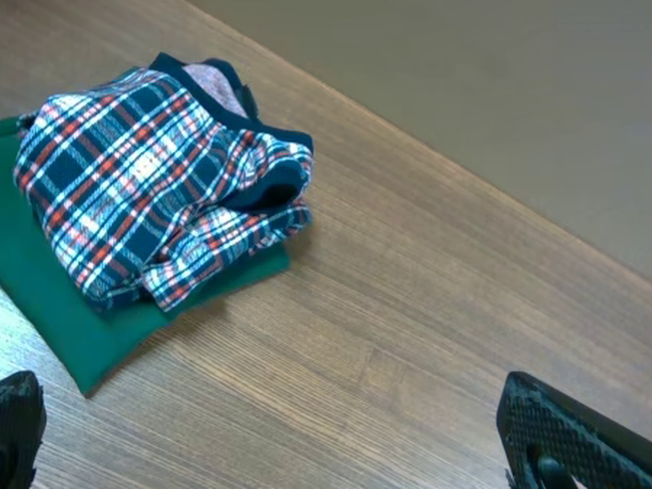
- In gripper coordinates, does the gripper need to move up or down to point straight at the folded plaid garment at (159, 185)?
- down
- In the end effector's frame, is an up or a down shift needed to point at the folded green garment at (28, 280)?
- down
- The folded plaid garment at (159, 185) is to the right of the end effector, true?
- no
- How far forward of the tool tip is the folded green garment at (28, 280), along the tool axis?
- 9 inches
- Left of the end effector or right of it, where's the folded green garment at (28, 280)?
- left
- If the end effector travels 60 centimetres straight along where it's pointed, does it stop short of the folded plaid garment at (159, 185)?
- no
